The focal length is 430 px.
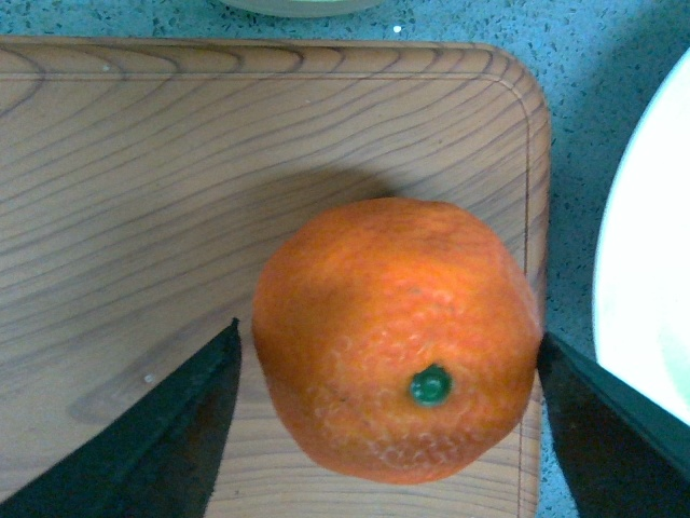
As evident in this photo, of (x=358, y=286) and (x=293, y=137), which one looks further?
(x=293, y=137)

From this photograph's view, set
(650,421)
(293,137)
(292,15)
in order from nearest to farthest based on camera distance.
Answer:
(650,421)
(292,15)
(293,137)

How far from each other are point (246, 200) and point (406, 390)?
86 mm

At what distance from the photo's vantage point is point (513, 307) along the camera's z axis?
0.09m

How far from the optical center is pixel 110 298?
139 millimetres

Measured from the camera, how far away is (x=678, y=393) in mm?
168

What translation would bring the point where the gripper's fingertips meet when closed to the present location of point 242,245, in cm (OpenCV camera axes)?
(-4.4, -2.5, 4.1)

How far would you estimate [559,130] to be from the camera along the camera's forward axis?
16.7cm

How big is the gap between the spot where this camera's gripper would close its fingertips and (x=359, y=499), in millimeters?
97

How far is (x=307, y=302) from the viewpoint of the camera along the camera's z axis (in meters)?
0.09

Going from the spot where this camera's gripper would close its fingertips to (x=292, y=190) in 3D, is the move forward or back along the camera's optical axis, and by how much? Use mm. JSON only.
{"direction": "forward", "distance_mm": 41}

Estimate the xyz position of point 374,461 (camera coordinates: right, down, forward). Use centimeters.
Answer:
(0.6, 4.0, 8.7)

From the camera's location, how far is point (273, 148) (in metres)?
0.14

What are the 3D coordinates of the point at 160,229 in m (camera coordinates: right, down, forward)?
(-0.059, -0.012, 0.138)

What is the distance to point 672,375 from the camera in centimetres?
16.8

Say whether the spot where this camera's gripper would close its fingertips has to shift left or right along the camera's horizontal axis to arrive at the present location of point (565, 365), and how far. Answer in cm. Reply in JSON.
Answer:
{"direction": "right", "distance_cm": 3.5}

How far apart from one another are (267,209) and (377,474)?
3.46 inches

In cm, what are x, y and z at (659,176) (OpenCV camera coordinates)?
(10.8, -3.0, 14.6)

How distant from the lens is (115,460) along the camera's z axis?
0.06 m

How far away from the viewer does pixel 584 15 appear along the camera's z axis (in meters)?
0.16

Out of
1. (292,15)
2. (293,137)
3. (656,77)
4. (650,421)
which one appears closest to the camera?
(650,421)

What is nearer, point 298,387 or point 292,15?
point 298,387

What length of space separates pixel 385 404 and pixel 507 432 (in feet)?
0.10

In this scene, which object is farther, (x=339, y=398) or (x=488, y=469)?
(x=488, y=469)

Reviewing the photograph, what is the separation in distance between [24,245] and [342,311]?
0.366ft

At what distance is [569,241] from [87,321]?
0.590 feet

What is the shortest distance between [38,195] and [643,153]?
193mm
